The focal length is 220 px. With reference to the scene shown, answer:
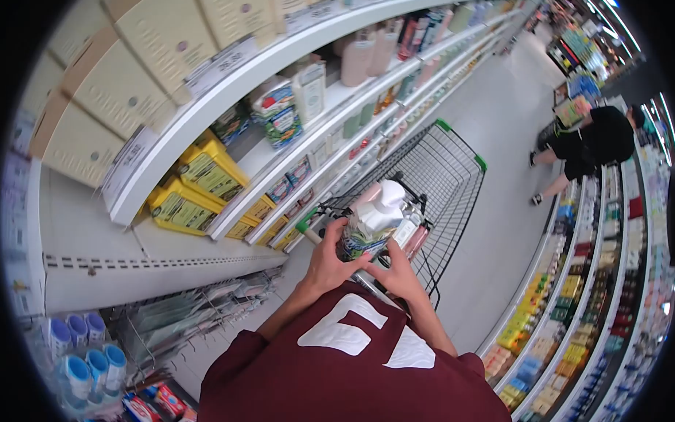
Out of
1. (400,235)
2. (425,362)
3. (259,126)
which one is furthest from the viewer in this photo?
(400,235)

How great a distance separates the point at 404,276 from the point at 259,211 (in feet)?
1.650

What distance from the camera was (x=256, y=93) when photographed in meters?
0.352

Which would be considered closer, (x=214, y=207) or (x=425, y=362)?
(x=425, y=362)

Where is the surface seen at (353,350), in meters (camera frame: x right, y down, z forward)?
(0.021, 0.183, 0.252)

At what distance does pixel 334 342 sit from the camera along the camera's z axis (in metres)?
0.257

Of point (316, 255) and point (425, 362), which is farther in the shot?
point (316, 255)

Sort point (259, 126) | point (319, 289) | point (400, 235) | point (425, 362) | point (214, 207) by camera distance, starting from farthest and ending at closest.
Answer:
point (400, 235)
point (259, 126)
point (214, 207)
point (319, 289)
point (425, 362)

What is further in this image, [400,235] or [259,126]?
[400,235]

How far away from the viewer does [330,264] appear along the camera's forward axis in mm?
381

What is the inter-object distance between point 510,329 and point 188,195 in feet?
7.018

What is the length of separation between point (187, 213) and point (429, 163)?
118.8cm

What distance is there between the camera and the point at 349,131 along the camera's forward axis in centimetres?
81.8

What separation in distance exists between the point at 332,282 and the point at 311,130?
1.241ft

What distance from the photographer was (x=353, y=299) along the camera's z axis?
1.234 ft

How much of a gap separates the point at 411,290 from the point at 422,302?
0.035 metres

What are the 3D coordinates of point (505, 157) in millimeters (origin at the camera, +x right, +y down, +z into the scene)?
(1848, -606, 1897)

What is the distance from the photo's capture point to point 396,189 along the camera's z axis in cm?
32.4

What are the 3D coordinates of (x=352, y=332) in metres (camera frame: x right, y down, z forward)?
(0.020, 0.173, 0.285)

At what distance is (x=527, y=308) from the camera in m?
1.220

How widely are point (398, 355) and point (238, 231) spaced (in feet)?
2.013

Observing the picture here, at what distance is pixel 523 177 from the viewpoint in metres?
1.853

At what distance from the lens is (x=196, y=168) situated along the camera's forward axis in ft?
1.063
